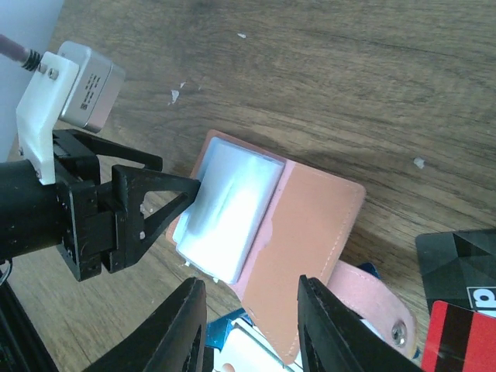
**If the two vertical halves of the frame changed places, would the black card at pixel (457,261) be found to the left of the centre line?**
yes

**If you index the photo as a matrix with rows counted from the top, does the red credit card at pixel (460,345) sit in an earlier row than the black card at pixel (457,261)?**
no

